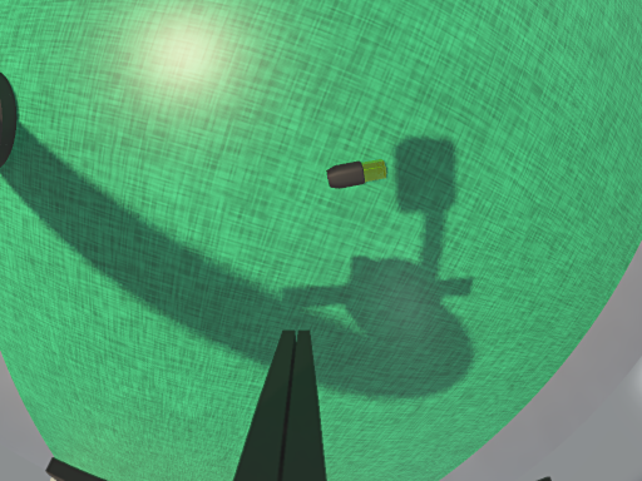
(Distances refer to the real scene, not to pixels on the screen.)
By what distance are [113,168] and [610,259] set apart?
20.29 inches

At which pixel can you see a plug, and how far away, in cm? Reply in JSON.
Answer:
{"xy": [355, 173], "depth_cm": 19.3}

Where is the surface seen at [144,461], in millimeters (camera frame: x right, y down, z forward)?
(-277, 348, 356)

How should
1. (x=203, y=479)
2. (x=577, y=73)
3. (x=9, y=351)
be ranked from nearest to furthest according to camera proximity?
(x=577, y=73), (x=9, y=351), (x=203, y=479)

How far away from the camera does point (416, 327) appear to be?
27.0 cm

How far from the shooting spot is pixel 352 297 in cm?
24.7

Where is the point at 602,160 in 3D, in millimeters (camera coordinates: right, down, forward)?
(278, -79, 217)

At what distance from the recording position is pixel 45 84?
0.148 m

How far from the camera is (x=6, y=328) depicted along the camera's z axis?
23.2 centimetres

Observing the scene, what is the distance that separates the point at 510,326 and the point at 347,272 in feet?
0.667

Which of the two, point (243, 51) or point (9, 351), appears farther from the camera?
point (9, 351)

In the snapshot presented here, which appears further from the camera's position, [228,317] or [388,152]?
[228,317]

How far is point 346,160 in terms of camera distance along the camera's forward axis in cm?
20.1

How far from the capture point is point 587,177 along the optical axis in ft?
0.732

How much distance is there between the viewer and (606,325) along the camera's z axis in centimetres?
169.1

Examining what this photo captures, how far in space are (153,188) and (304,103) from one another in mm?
116

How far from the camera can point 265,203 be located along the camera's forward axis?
20.8 cm

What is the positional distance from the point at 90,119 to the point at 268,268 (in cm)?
17.2
